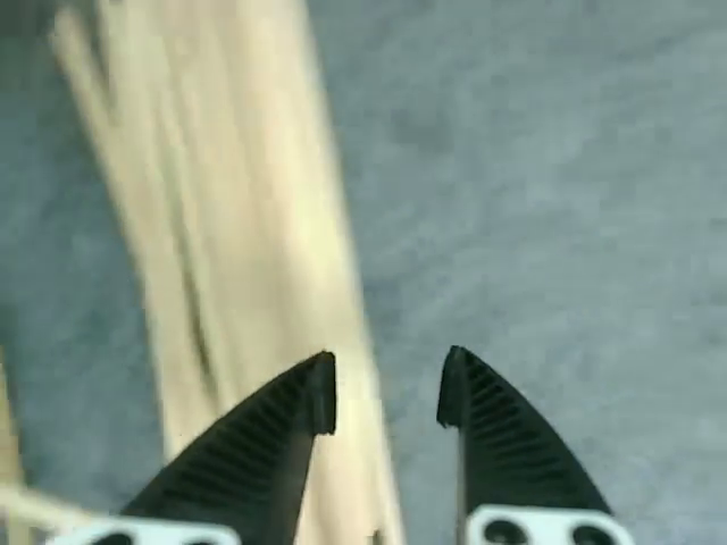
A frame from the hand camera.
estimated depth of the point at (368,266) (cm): 14.6
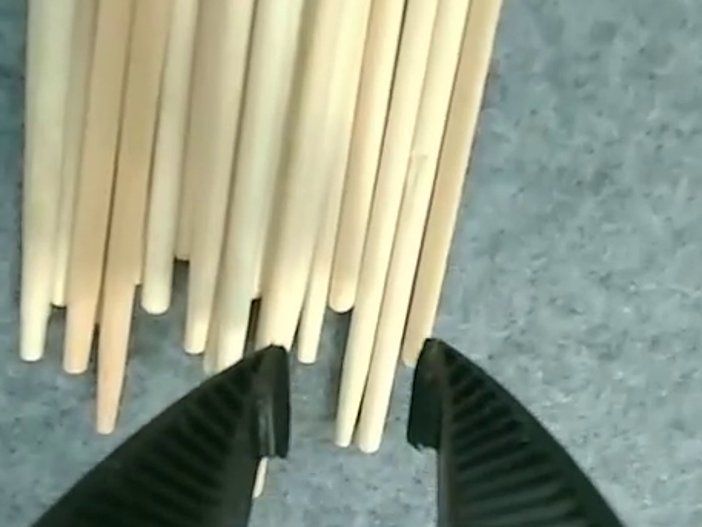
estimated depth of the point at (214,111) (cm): 11.6
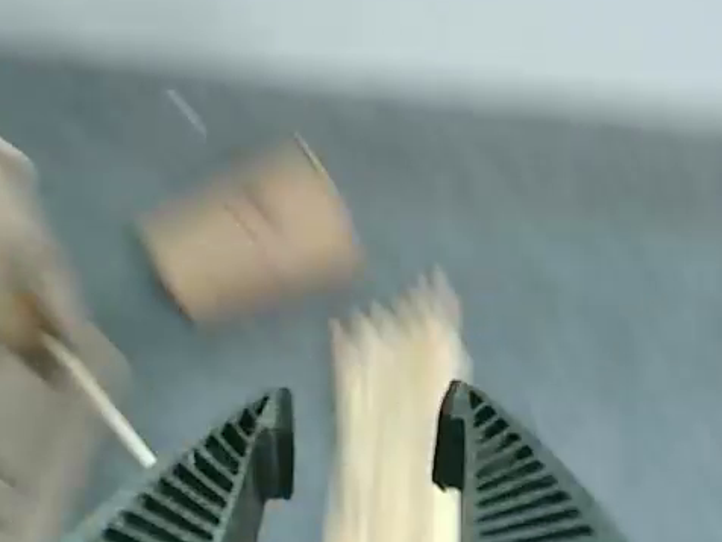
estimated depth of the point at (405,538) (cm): 29.3
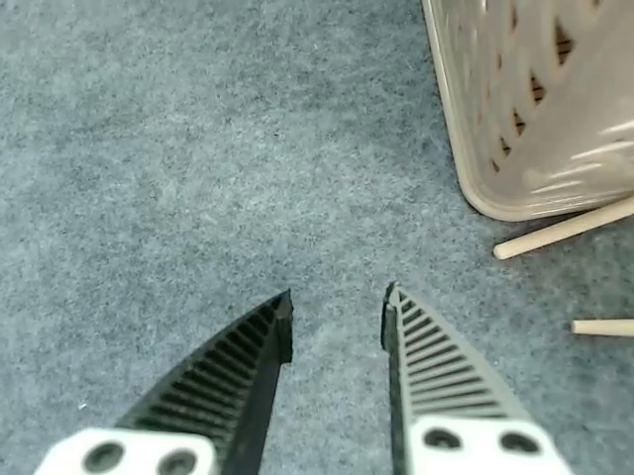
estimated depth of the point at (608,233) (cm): 15.5
